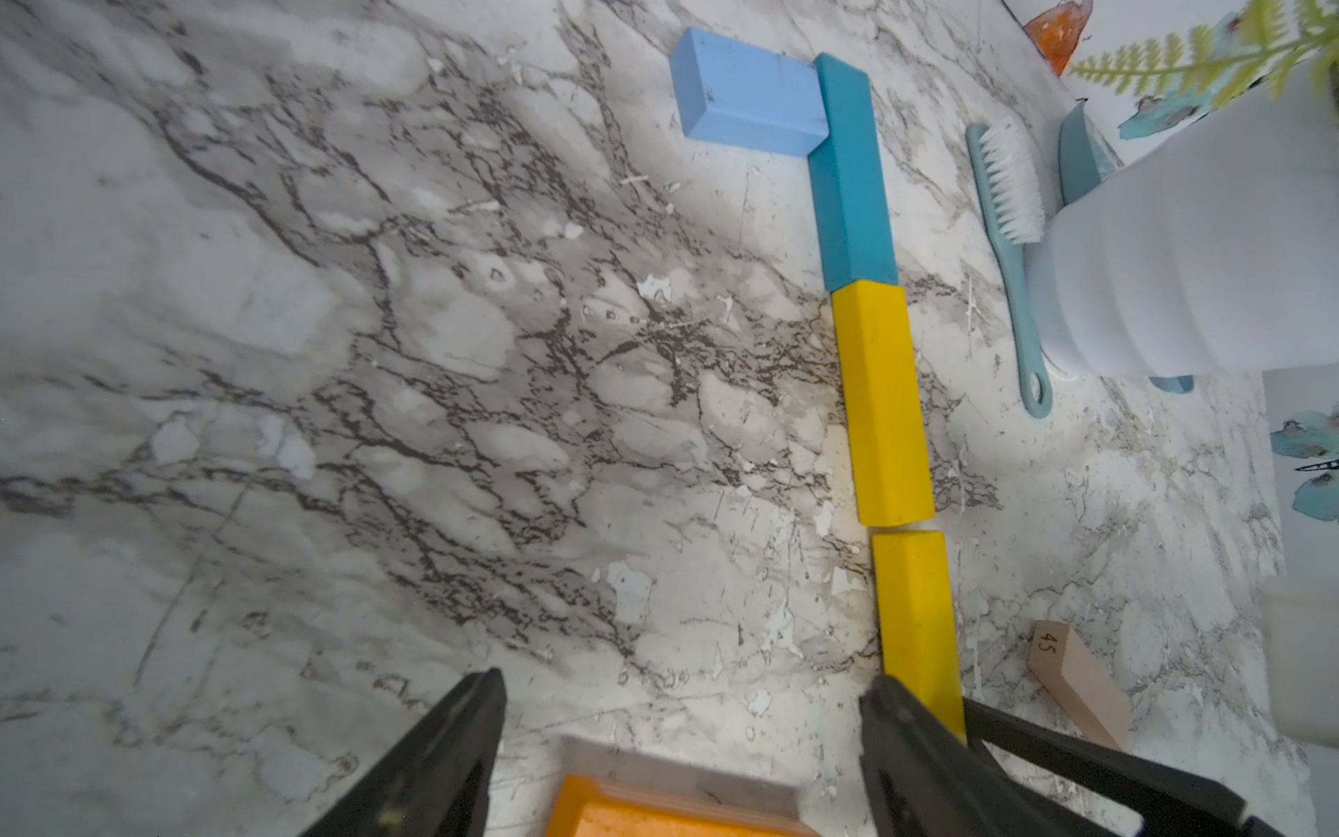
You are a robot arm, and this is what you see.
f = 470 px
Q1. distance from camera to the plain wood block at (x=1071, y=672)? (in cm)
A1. 22.6 centimeters or so.

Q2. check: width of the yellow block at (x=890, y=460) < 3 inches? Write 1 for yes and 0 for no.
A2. 1

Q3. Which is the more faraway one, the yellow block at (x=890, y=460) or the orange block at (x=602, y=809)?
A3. the yellow block

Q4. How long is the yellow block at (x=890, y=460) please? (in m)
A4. Maybe 0.089 meters.

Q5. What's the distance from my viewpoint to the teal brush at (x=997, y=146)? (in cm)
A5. About 26.4 centimeters.

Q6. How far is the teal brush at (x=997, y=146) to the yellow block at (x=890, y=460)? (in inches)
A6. Just about 8.1 inches.

